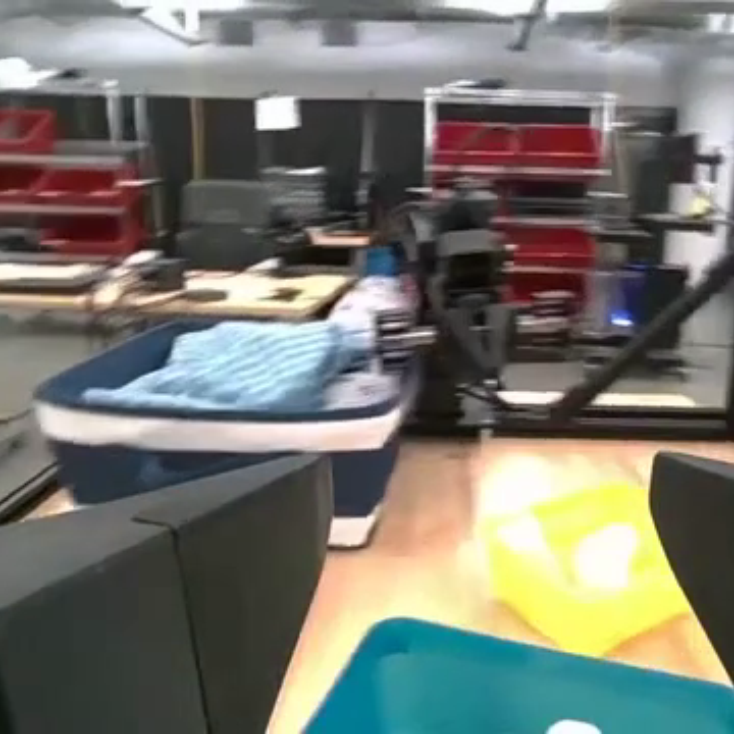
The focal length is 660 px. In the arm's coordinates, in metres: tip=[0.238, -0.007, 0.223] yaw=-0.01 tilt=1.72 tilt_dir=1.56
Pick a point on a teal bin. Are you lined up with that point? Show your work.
Teal bin: at (494, 684)
Spot straight below the gripper: below the image
Error right in the image ≈ 0.019 m
Error up in the image ≈ 0.190 m
Image right, in the arm's axes = (cos(yaw), sin(yaw)) = (cos(-0.01), sin(-0.01)) = (1.000, -0.010)
Image up, in the arm's axes = (-sin(yaw), cos(yaw)) = (0.010, 1.000)
Move = error right × image right + error up × image up = 0.019 × (1.000, -0.010) + 0.190 × (0.010, 1.000) = (0.021, 0.190) m
Target = tip + move = (0.238, -0.007) + (0.021, 0.190) = (0.259, 0.183) m
Length of the move = √(0.021² + 0.190²) = 0.191 m
Lined up (within 0.02 m)? 0.191 ≥ 0.02, so no
